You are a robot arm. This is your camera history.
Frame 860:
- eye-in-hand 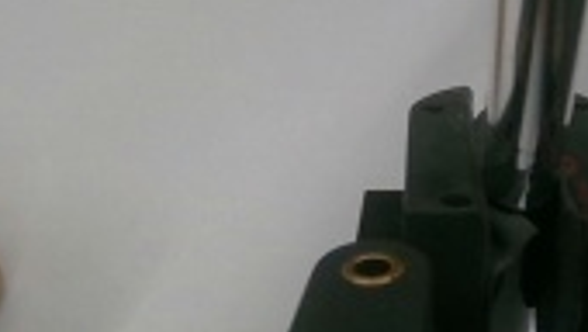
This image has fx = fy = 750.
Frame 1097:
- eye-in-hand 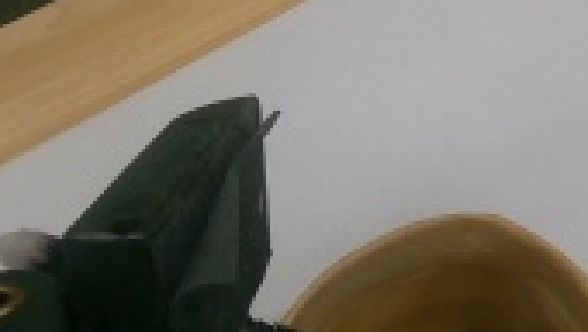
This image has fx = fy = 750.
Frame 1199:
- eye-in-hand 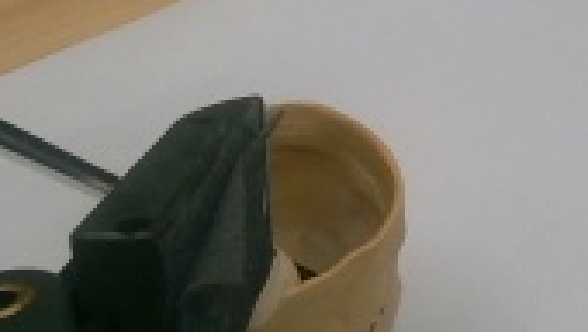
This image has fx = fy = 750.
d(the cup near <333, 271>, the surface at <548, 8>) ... 25.6 centimetres
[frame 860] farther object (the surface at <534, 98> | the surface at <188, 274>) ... The surface at <188, 274>
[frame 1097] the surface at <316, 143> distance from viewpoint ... 28.8 centimetres
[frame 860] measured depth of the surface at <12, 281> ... 25.4 centimetres
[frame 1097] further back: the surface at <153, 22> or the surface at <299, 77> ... The surface at <153, 22>
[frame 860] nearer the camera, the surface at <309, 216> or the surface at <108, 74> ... The surface at <309, 216>
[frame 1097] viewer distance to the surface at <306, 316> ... 17.2 centimetres
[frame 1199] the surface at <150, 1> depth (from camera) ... 43.2 centimetres
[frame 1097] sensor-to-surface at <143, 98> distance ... 31.5 centimetres
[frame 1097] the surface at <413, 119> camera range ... 28.6 centimetres
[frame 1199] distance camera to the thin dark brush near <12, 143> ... 19.0 centimetres
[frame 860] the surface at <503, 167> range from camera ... 8.5 centimetres
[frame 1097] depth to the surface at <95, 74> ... 35.5 centimetres
